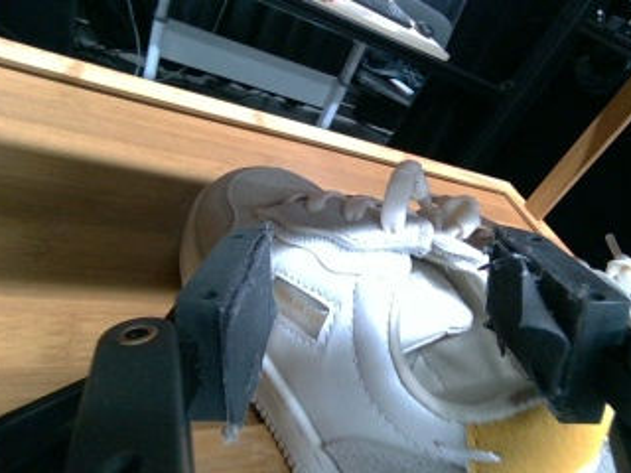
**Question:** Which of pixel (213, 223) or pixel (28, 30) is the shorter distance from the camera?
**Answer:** pixel (213, 223)

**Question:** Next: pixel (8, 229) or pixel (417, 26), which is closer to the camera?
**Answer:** pixel (8, 229)

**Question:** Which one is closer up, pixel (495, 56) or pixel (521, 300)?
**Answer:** pixel (521, 300)

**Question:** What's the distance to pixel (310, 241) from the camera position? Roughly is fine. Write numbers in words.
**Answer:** eleven centimetres

